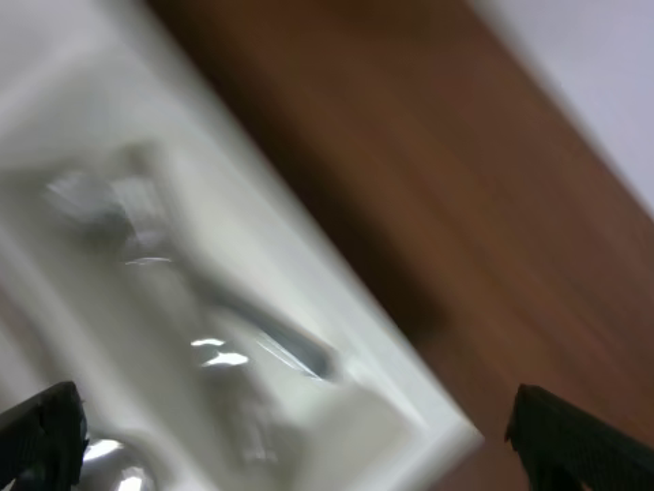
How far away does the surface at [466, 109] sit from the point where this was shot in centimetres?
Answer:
29.0 cm, roughly.
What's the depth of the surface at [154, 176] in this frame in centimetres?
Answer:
About 25.6 cm from the camera.
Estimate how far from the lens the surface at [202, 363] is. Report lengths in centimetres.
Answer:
25.3 cm.
